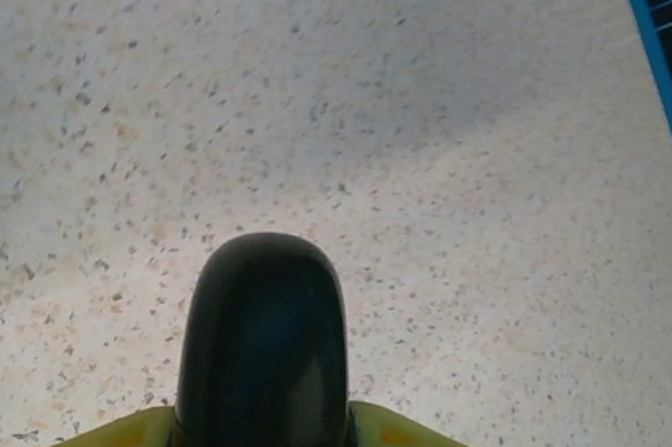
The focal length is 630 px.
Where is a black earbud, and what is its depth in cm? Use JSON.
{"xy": [261, 446], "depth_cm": 6.5}
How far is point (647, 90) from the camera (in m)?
0.49
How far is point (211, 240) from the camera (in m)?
0.21
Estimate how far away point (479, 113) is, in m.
0.33
